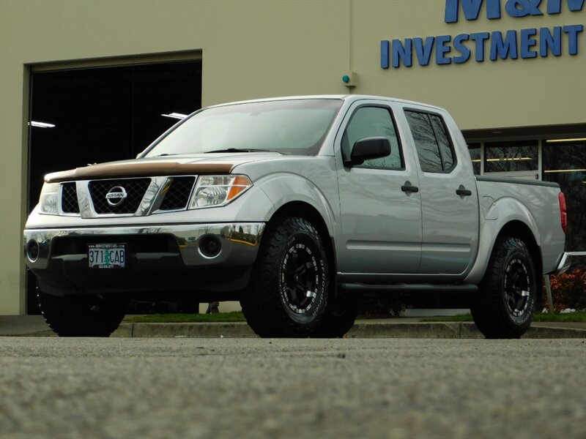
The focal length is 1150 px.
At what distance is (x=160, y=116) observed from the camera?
20891mm

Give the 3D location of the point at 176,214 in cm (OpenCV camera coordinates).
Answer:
(-76, -4, 748)

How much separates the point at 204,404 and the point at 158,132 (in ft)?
60.7

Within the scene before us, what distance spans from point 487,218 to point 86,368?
20.3 ft

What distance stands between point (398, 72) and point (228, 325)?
750 cm

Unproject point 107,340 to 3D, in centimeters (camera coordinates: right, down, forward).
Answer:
(-116, 76, 717)

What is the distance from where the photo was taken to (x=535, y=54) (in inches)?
701

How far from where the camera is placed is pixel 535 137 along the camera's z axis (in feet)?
61.9

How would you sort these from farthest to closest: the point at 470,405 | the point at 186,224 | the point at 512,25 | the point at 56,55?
the point at 56,55
the point at 512,25
the point at 186,224
the point at 470,405

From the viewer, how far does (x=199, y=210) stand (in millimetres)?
7426

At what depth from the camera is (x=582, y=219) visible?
18.7 m

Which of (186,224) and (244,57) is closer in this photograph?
(186,224)

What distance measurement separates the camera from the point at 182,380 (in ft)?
10.7

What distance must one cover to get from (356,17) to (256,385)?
54.6ft

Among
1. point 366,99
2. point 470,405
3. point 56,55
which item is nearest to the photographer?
point 470,405

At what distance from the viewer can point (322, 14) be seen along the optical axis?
64.1ft

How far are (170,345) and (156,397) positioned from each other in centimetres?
348

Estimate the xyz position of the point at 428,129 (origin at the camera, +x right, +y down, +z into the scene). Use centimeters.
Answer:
(113, -75, 960)

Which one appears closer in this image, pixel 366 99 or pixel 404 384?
pixel 404 384

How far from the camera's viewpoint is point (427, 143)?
31.0 feet

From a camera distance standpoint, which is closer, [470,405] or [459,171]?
[470,405]

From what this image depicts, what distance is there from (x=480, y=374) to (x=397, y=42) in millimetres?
15721

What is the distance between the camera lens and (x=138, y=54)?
21031 millimetres
